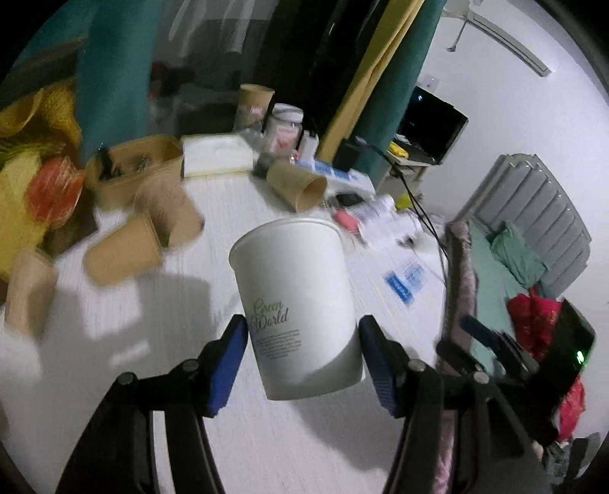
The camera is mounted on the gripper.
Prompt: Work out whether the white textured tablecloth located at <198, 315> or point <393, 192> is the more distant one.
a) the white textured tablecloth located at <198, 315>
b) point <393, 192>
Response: b) point <393, 192>

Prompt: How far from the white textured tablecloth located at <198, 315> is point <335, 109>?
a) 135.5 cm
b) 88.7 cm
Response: b) 88.7 cm

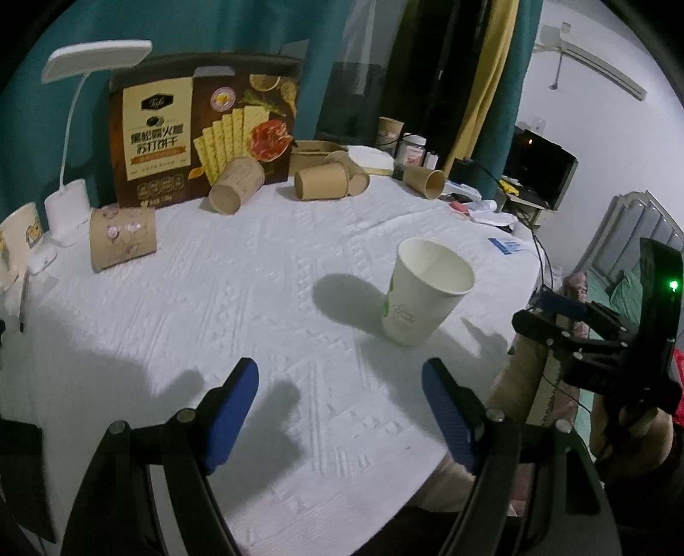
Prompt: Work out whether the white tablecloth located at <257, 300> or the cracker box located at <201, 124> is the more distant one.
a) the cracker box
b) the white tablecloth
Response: a) the cracker box

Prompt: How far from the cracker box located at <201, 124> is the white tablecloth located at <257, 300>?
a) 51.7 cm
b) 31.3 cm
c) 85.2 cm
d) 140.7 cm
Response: b) 31.3 cm

